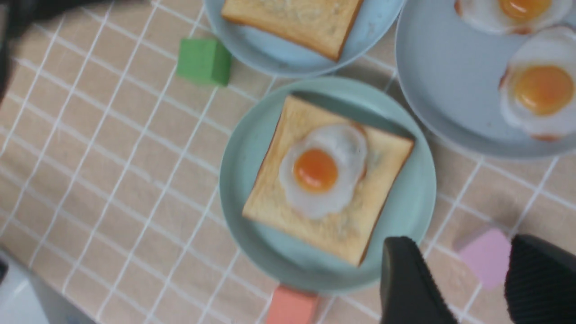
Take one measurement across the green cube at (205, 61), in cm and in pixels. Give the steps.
True size ≈ 4.7 cm
Opposite edges: (178, 57), (230, 65)
Size in pixels = √((230 - 178)² + (65 - 57)²) = 53 px
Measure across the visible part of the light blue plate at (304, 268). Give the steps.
True size ≈ 18.4 cm
Opposite edges: (247, 255), (405, 111)
Size in pixels = √((405 - 247)² + (255 - 111)²) = 214 px
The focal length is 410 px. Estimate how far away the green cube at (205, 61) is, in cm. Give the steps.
Distance = focal length · true size / size in pixels = 410 · 4.7 / 53 = 36.4 cm
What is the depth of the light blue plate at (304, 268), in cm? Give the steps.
Distance = focal length · true size / size in pixels = 410 · 18.4 / 214 = 35.3 cm
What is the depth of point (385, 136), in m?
0.334
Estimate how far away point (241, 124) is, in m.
0.367
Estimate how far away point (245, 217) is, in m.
0.378
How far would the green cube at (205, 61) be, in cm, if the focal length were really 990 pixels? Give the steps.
Distance = focal length · true size / size in pixels = 990 · 4.7 / 53 = 87.8 cm
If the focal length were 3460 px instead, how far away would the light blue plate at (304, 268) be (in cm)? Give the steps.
Distance = focal length · true size / size in pixels = 3460 · 18.4 / 214 = 297.5 cm
